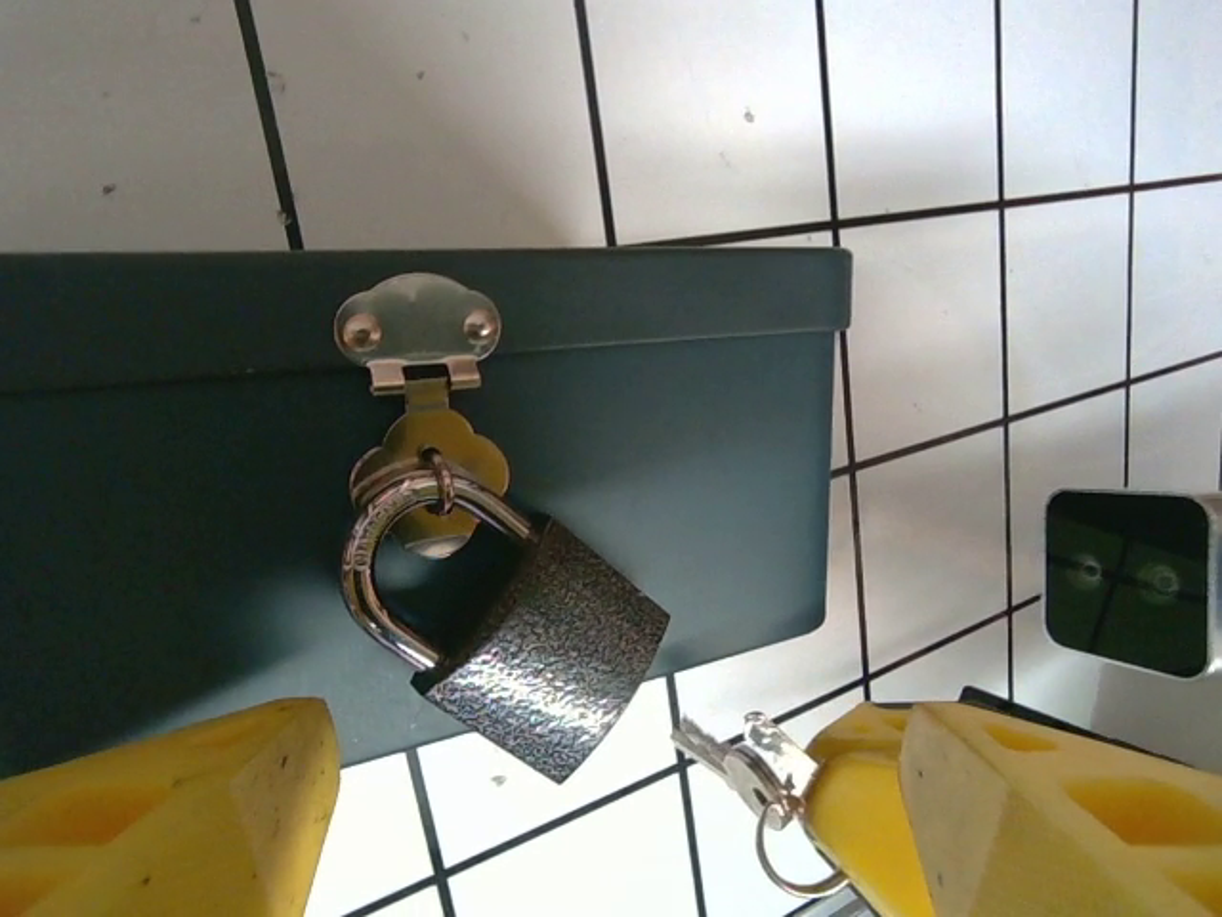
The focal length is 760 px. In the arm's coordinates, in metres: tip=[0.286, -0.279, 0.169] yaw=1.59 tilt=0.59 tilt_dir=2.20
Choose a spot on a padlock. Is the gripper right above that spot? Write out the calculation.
Padlock: pixel (554, 663)
Where the gripper would land: (556, 682)
Gap right in the picture: about -0.001 m
Gap up in the picture: about 0.003 m
Picture right, in the arm's axes = (cos(yaw), sin(yaw)) = (cos(1.59), sin(1.59)) = (-0.019, 1.000)
Picture up, in the arm's axes = (-sin(yaw), cos(yaw)) = (-1.000, -0.019)
Move = gap right * picture right + gap up * picture up = -0.001 * (-0.019, 1.000) + 0.003 * (-1.000, -0.019) = (-0.003, -0.001) m
New position = tip + move = (0.286, -0.279) + (-0.003, -0.001) = (0.283, -0.280) m
Distance to move = sqrt((-0.003)^2 + (-0.001)^2) = 0.003 m
Lined up (within 0.02 m)? 0.003 < 0.02, so yes
